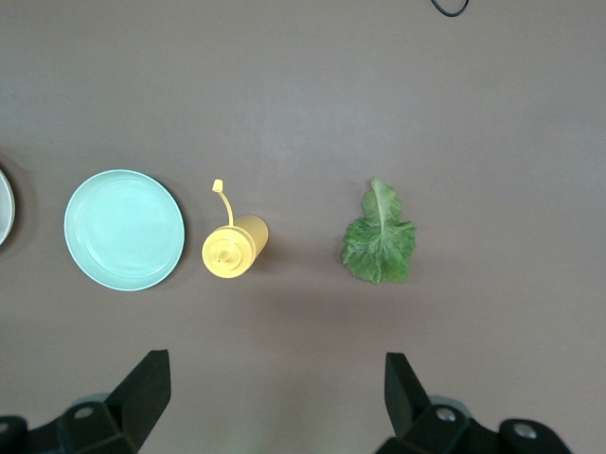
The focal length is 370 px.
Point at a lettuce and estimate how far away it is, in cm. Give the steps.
Position in the image: (380, 241)
Endpoints: (366, 280), (397, 198)
Size in the image = sqrt((397 - 366)^2 + (280 - 198)^2) = 88 px
Actual size ≈ 14.2 cm
Distance from the camera = focal length * actual size / size in the image = 370 * 14.2 / 88 = 59.7 cm
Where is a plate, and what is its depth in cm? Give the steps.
Position in the image: (125, 231)
Endpoints: (124, 169), (124, 290)
Size in the image = 290 - 169 = 121 px
Actual size ≈ 19.9 cm
Distance from the camera = focal length * actual size / size in the image = 370 * 19.9 / 121 = 60.9 cm
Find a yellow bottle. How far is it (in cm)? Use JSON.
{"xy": [230, 250], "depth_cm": 43.0}
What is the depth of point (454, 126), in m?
0.571
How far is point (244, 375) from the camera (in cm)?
64.0
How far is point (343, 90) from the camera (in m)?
0.570
